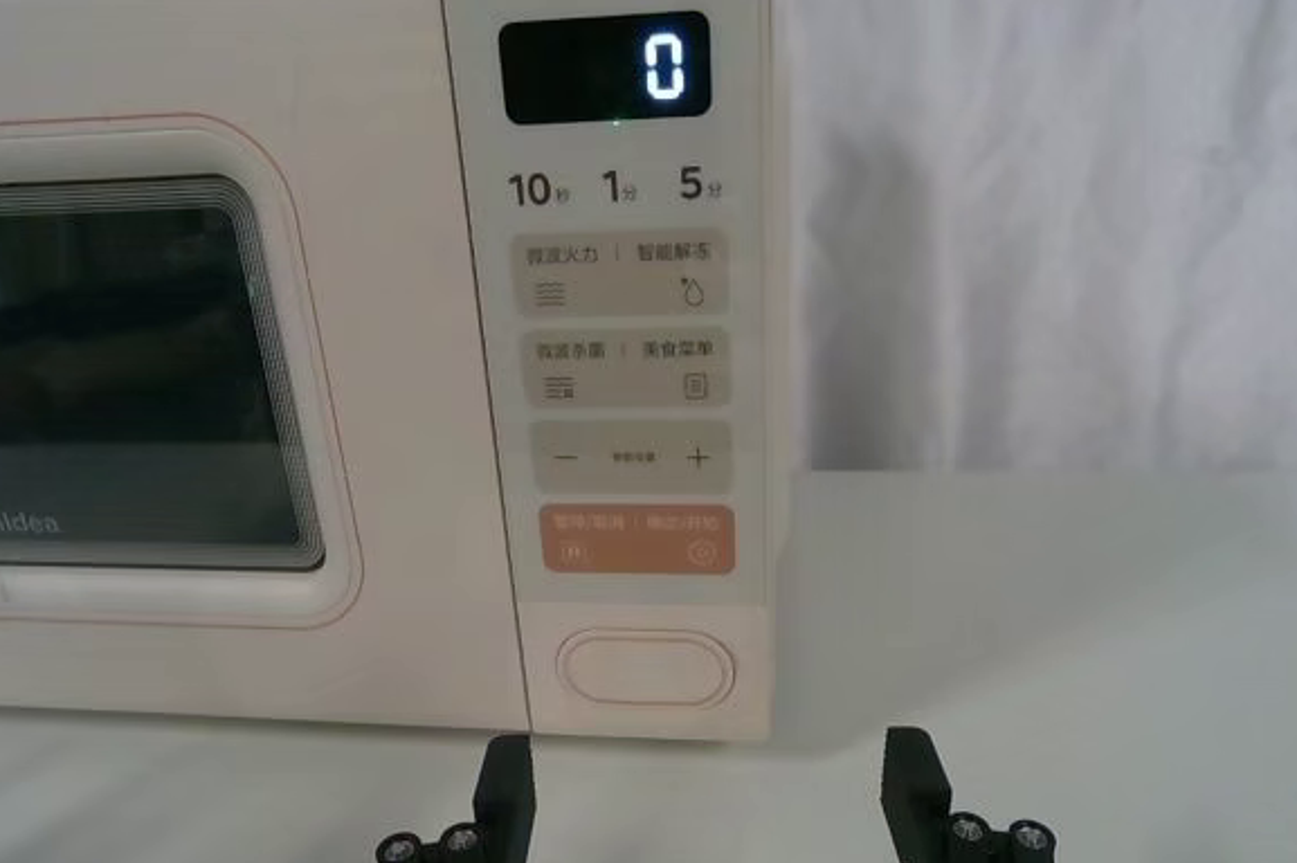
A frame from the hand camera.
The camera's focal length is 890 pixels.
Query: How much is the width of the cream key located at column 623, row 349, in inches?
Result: 0.9 in.
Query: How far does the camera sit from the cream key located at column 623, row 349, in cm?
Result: 24.5 cm.
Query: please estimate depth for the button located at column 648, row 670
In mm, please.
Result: 285 mm.
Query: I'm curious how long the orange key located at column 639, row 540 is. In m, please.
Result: 0.059 m.
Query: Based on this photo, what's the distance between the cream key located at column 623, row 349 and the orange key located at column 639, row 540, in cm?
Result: 5.9 cm.
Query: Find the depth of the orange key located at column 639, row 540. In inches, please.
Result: 10.5 in.
